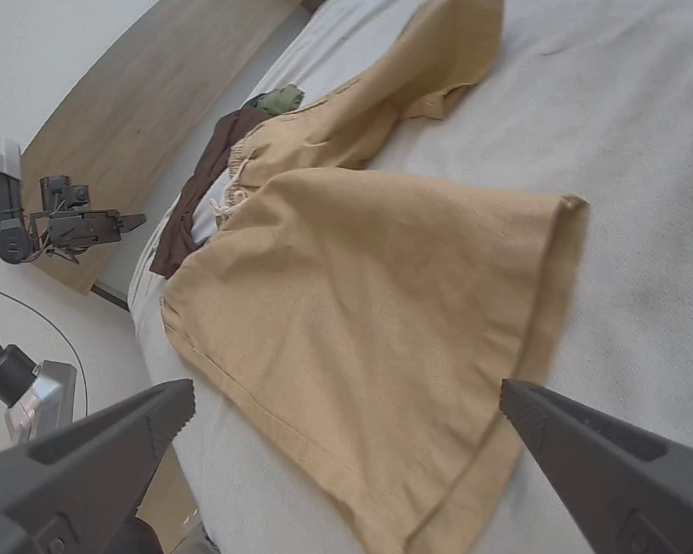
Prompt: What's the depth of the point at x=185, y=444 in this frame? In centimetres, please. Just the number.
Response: 31.4

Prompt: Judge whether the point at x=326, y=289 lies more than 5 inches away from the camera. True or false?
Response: True.

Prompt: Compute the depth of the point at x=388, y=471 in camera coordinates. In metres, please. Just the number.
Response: 0.157

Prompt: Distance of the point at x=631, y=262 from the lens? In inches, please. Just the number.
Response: 4.7

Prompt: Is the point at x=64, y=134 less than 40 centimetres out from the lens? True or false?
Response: False.

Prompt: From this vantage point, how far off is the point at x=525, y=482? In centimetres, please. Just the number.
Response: 11.7

